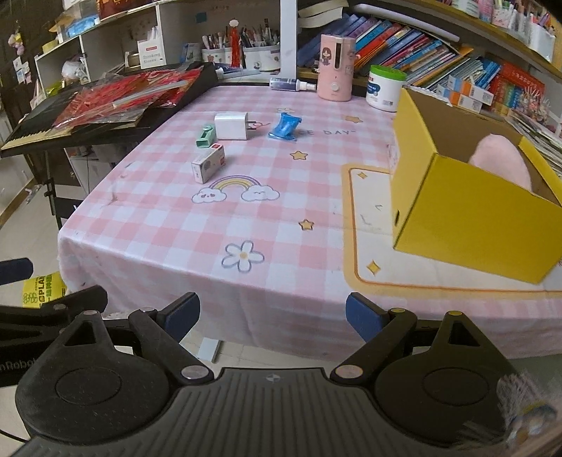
[request] Are the camera and the surface at (113, 185) separated by more than 70 cm? Reply YES or NO.
[reply] NO
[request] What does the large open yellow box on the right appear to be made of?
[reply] Cardboard
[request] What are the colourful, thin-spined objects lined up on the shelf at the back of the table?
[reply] They appear to be books.
[request] Judging from the image, how far is the yellow cardboard box @ (471, 211) from the surface at (447, 259)?
[reply] roughly 7.2 cm
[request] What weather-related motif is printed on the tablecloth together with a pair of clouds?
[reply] A rainbow
[request] Of the surface at (229, 66) and the yellow cardboard box @ (471, 211), which lies nearer to the camera?
[reply] the yellow cardboard box @ (471, 211)
